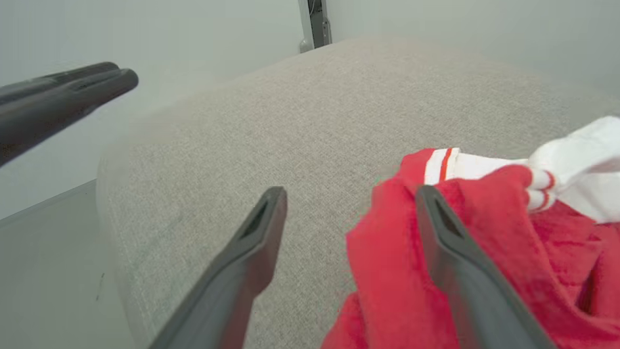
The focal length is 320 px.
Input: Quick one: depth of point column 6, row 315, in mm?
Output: 652 mm.
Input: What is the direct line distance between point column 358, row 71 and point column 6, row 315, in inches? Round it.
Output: The distance is about 32 in.
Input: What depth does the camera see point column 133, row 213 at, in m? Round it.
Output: That's 0.31 m.
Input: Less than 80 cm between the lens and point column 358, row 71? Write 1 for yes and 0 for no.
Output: 1
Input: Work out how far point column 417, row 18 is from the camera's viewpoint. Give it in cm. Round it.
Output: I'd say 81 cm.
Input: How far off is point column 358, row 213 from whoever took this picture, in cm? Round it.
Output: I'd estimate 23 cm.
